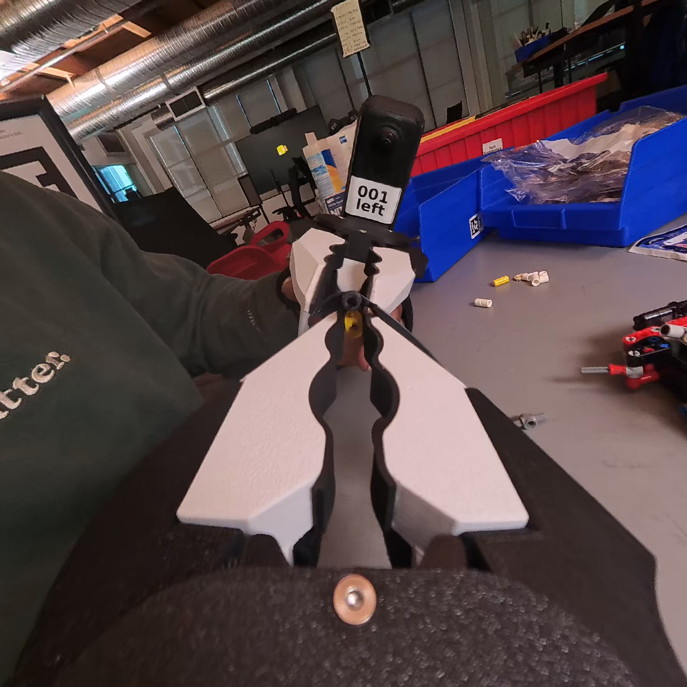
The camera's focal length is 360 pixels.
Is the spot at pixel (432,276) nearer the camera than the spot at pixel (344,556), or is it the reverse?
spot at pixel (344,556)
Which of the spot at pixel (404,389) and the spot at pixel (410,514) is the camera farther from?
spot at pixel (404,389)
Does the spot at pixel (187,511) appear closer to the camera than the spot at pixel (649,1) in this picture? True or false?
True
how far between the spot at pixel (649,1) and the spot at pixel (432,276)
(Unit: mm) Just the number.
3232
